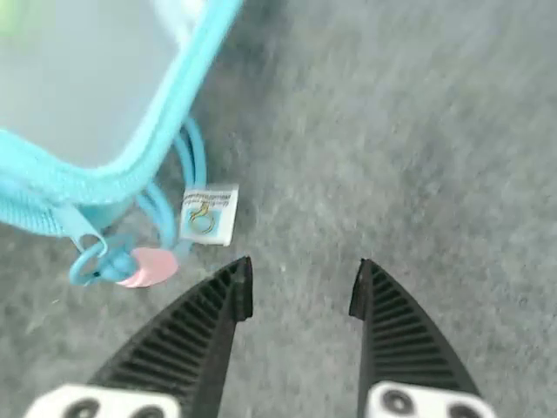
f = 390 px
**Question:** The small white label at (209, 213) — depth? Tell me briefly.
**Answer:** The small white label at (209, 213) sits about 0.215 m away.

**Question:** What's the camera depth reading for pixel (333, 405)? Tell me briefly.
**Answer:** 0.226 m from the camera.

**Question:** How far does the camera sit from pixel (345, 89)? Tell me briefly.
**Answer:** 0.233 m or so.

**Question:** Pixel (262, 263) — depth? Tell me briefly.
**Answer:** Maybe 0.221 m.

